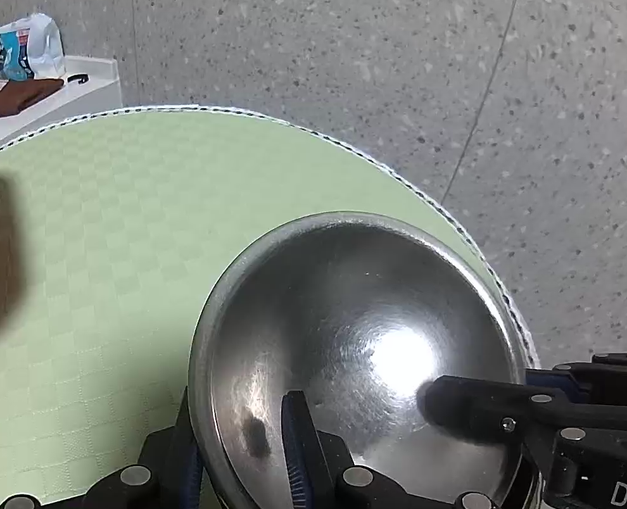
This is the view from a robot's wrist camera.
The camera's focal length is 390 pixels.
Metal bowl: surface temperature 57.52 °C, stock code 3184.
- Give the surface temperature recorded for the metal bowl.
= 57.52 °C
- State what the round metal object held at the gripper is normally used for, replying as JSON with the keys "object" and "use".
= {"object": "metal bowl", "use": "holding or mixing food"}
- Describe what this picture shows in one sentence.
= Black gripper fingers are at the rim of a shiny, empty metal bowl on a round pale green surface with a white-and-black edge, above a speckled grey floor.
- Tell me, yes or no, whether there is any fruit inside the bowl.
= No, the bowl is empty.
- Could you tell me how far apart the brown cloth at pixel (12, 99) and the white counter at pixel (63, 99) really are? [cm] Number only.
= 15.2
